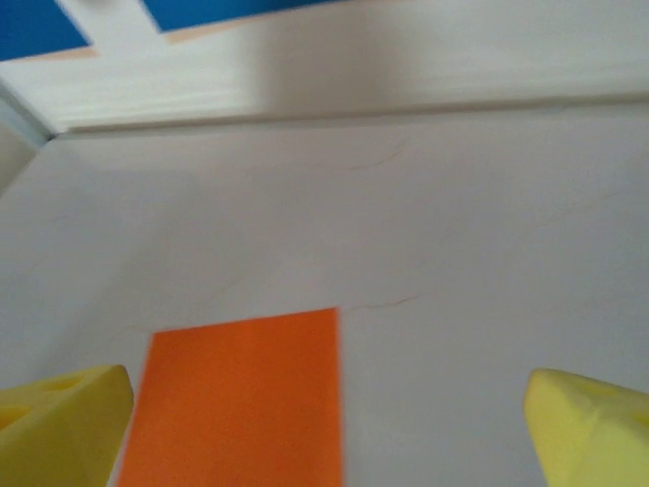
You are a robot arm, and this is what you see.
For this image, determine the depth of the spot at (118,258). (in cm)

48.3

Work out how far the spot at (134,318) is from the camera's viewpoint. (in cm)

42.2

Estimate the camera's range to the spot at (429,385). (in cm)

29.9

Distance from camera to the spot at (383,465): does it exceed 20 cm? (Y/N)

Y

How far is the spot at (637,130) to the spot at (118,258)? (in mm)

568

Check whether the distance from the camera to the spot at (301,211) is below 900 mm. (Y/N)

Y

